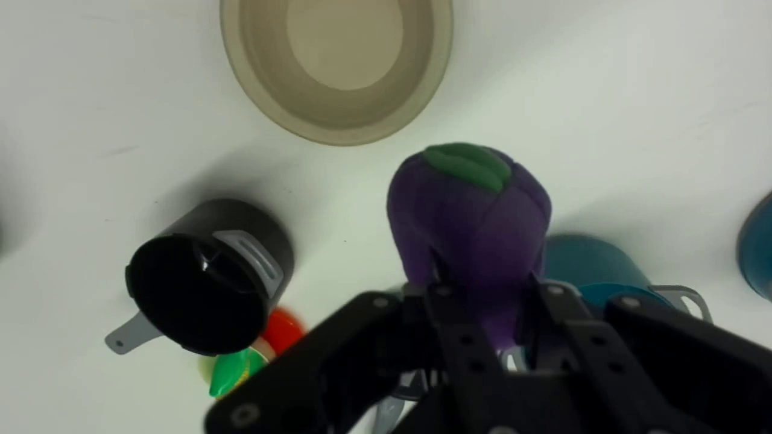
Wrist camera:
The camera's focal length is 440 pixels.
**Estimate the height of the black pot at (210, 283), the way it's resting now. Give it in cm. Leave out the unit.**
9.0

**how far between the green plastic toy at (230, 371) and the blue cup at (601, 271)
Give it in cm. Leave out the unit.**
33.6

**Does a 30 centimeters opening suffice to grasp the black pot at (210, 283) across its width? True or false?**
true

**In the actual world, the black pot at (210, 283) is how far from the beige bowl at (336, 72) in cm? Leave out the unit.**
22.6

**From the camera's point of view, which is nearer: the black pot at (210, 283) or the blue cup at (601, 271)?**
blue cup

